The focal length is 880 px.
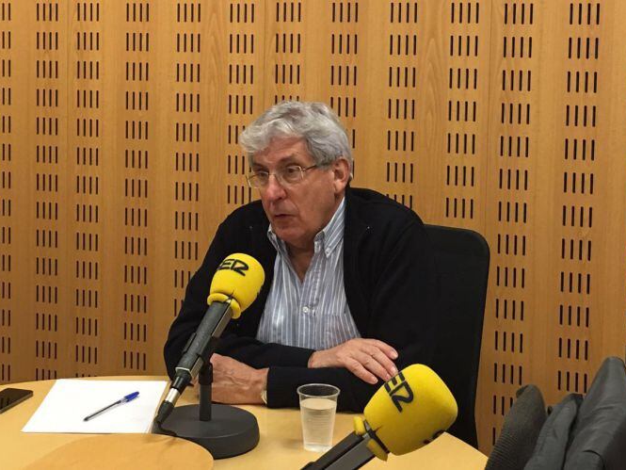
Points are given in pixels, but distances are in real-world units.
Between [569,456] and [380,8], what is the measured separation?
266 centimetres

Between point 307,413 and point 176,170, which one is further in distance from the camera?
point 176,170

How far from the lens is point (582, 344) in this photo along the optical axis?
335 cm

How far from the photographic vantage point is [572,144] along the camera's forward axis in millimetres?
3308

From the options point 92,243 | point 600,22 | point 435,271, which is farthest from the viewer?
point 92,243

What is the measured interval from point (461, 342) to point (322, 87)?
52.8 inches

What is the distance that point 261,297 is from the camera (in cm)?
258

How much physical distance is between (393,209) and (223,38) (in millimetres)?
1341

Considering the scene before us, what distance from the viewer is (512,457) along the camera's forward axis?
110 centimetres

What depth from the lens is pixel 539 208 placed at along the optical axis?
3.35 meters

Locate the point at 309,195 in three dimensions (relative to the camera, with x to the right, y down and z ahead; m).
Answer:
(-0.01, -0.11, 2.55)

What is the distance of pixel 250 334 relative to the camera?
2.57 metres

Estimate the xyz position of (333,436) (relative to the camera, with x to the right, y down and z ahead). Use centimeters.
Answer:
(5, 45, 197)

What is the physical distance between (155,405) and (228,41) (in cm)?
191

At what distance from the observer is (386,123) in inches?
136

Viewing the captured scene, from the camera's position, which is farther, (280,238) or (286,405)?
(280,238)

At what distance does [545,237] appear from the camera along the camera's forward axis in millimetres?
3350

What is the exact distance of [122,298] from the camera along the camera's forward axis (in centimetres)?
380

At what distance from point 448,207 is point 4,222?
1.98 meters

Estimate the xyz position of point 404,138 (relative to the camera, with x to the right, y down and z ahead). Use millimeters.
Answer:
(358, -376, 3454)

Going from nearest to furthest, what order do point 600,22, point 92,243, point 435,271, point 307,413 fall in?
point 307,413
point 435,271
point 600,22
point 92,243

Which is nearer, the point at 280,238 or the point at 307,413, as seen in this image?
the point at 307,413

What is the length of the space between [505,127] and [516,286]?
61cm
